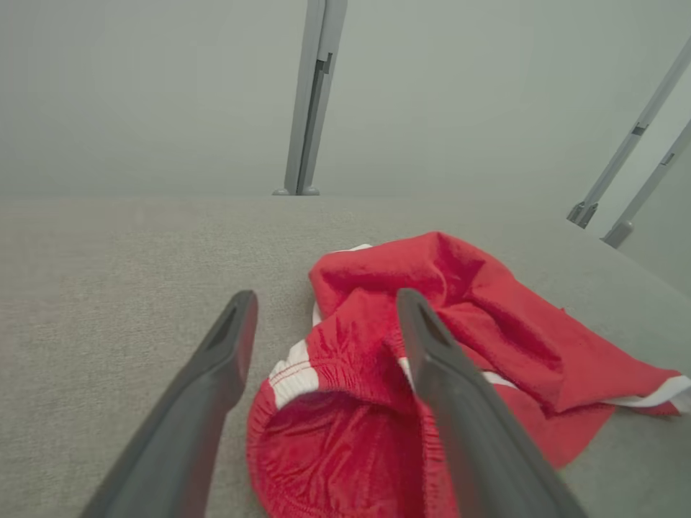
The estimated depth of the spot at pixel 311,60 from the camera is 63 centimeters.
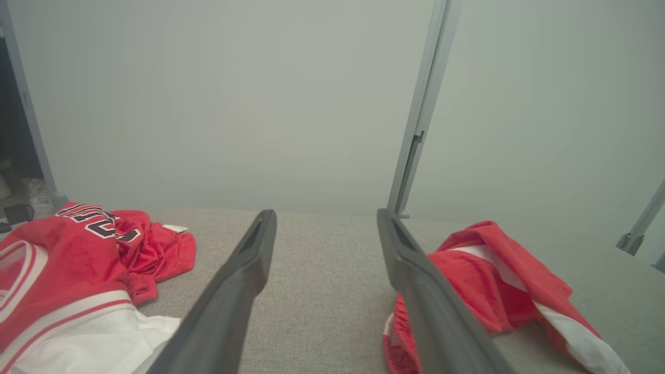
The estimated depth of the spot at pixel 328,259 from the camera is 34 centimeters.
